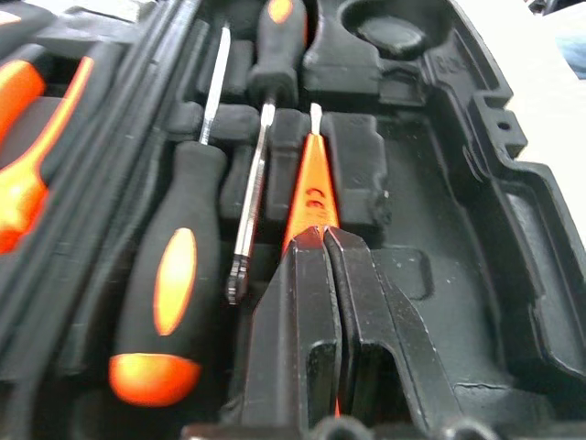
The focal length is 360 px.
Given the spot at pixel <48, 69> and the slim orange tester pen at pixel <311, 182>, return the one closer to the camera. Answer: the slim orange tester pen at pixel <311, 182>
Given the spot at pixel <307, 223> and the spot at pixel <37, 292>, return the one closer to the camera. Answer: the spot at pixel <37, 292>
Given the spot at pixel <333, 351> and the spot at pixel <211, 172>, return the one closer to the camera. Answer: the spot at pixel <333, 351>
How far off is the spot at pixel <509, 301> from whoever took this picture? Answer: approx. 113 mm
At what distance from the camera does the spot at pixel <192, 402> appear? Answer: approx. 94 mm
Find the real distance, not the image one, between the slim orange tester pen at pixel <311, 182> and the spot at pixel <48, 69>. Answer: approx. 136 mm
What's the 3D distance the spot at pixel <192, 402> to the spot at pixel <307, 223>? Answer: approx. 69 mm
